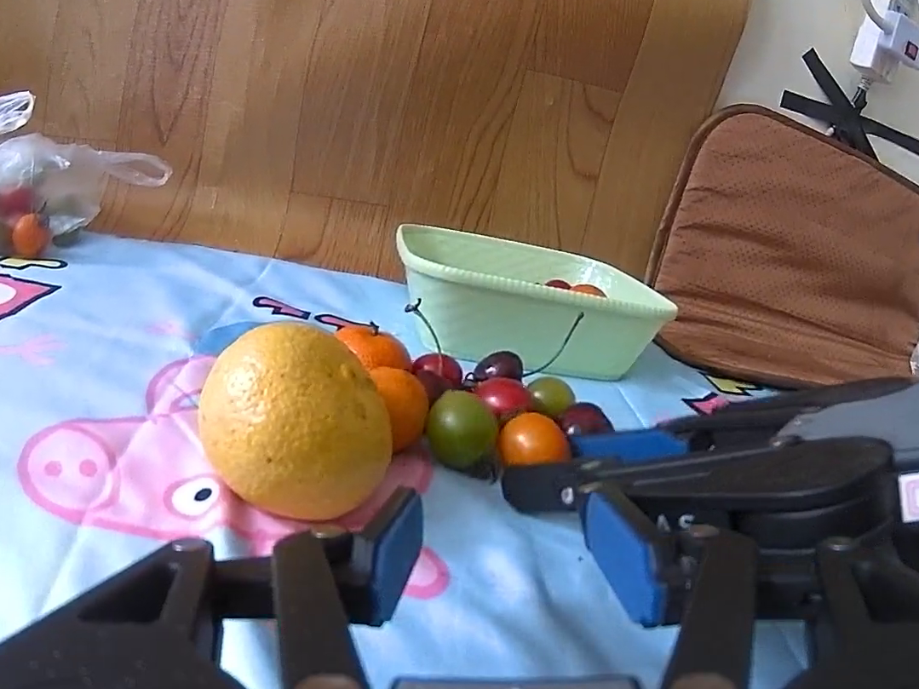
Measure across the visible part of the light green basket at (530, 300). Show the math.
Actual size: about 15.3 cm
Opposite edges: (406, 284), (657, 332)
Apparent size = sqrt((657 - 406)^2 + (332 - 284)^2) = 256 px
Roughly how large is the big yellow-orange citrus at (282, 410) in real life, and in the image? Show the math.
Actual size: about 6.5 cm
Opposite edges: (231, 344), (357, 506)
Apparent size = sqrt((357 - 231)^2 + (506 - 344)^2) = 205 px
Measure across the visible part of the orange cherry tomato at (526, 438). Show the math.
Actual size: about 2.8 cm
Opposite edges: (497, 442), (567, 434)
Apparent size = sqrt((567 - 497)^2 + (442 - 434)^2) = 70 px
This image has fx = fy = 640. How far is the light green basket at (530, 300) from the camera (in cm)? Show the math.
Distance = focal length * actual size / apparent size = 640 * 15.3 / 256 = 38.2 cm
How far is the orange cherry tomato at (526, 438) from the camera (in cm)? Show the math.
Distance = focal length * actual size / apparent size = 640 * 2.8 / 70 = 25.6 cm
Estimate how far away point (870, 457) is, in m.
0.13
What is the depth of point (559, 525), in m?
0.23
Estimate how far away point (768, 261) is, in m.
0.59
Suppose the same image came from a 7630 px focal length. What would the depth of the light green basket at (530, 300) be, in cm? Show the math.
Distance = focal length * actual size / apparent size = 7630 * 15.3 / 256 = 456.0 cm
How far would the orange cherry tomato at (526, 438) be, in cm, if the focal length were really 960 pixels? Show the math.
Distance = focal length * actual size / apparent size = 960 * 2.8 / 70 = 38.4 cm
